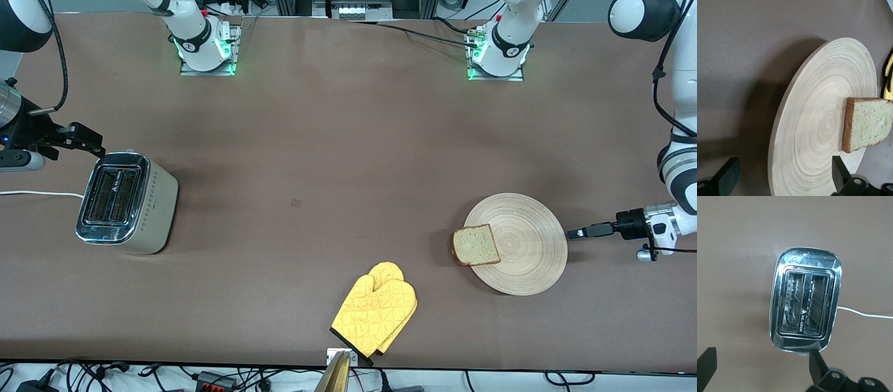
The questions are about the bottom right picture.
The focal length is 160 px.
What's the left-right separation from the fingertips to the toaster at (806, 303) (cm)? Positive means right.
8.6
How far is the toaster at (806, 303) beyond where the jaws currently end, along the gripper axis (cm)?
20.4
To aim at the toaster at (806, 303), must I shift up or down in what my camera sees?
up
